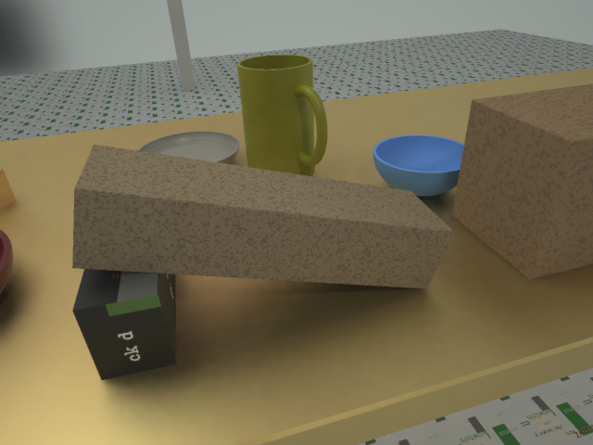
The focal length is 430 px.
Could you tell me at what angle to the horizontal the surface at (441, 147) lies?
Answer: Approx. 74 deg
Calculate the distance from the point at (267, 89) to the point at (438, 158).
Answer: Approx. 0.185 m
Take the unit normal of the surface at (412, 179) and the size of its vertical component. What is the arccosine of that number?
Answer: Approx. 76 deg
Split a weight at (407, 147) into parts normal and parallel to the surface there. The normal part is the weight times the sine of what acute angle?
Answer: Approx. 20 deg
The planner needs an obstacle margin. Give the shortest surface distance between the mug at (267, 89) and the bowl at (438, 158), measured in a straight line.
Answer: Approx. 0.045 m
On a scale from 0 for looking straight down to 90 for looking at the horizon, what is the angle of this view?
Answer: Approx. 59 deg
